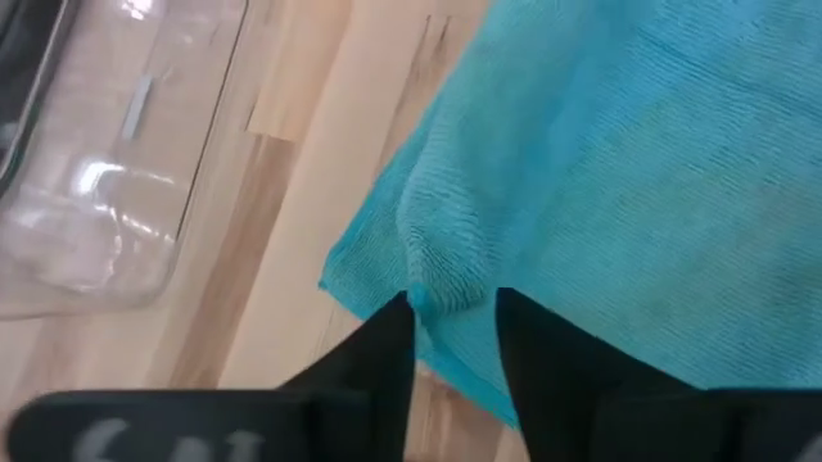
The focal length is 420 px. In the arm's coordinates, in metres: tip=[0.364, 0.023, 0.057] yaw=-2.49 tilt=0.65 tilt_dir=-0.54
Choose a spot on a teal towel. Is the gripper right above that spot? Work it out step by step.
Teal towel: pixel (445, 263)
Where the gripper would land: (476, 316)
Offset right in the picture ≈ -0.006 m
Offset up in the picture ≈ 0.016 m
Picture right, in the arm's axes = (cos(yaw), sin(yaw)) = (cos(-2.49), sin(-2.49)) = (-0.795, -0.606)
Picture up, in the arm's axes = (-sin(yaw), cos(yaw)) = (0.606, -0.795)
Move = offset right * picture right + offset up * picture up = -0.006 * (-0.795, -0.606) + 0.016 * (0.606, -0.795) = (0.014, -0.009) m
New position = tip + move = (0.364, 0.023) + (0.014, -0.009) = (0.378, 0.014) m
Distance to move = sqrt(0.014^2 + (-0.009)^2) = 0.017 m
Lined up (within 0.02 m)? 0.017 < 0.02, so yes
